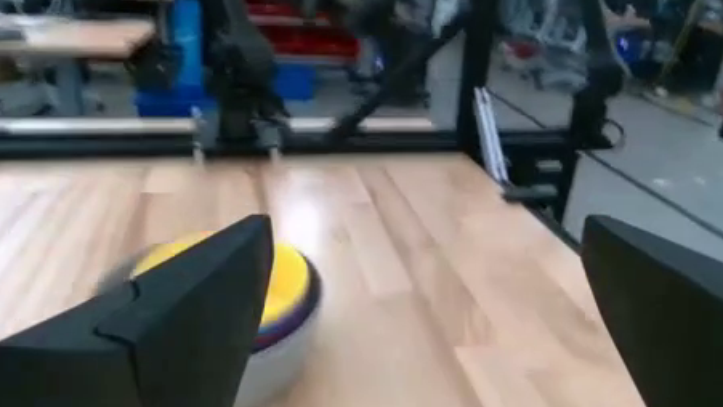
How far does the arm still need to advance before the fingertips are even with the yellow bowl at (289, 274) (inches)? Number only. 9.2
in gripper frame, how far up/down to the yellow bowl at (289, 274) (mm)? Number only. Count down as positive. 161
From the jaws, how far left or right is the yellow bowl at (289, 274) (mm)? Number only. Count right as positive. -81
